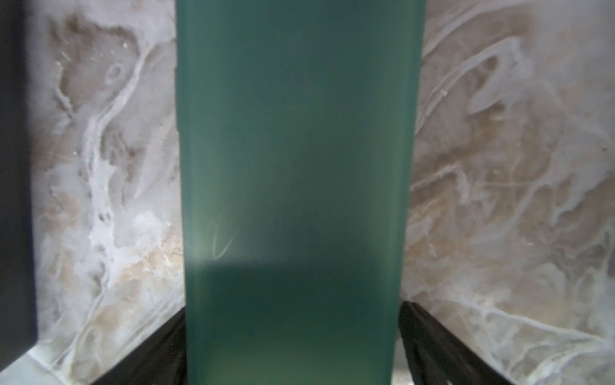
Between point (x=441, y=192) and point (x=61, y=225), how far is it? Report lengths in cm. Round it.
About 16 cm
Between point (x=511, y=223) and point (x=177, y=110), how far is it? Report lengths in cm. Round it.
About 15 cm
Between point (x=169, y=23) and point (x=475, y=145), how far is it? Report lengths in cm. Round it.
About 13 cm
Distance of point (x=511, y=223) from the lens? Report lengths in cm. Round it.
About 9 cm
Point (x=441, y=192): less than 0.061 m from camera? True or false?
False
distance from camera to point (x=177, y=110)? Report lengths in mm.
About 86 mm
